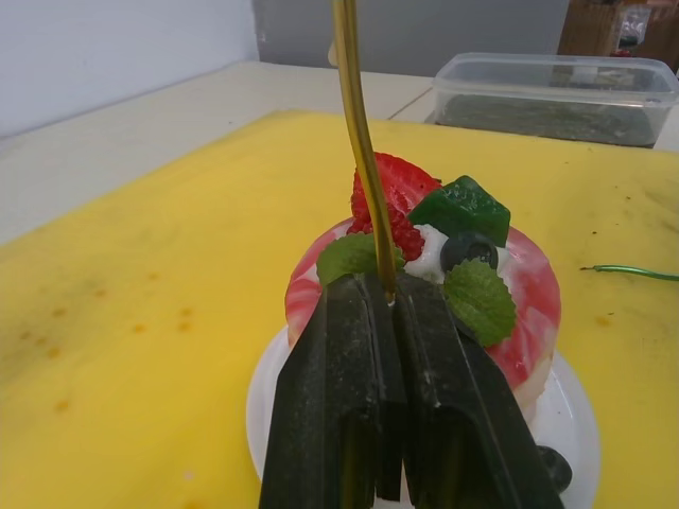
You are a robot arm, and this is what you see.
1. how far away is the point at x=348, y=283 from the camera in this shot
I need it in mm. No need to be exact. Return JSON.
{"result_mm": 86}
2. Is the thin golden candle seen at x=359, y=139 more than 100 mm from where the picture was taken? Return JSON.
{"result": false}
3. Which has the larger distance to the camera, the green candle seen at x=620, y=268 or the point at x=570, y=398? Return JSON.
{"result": "green candle seen at x=620, y=268"}
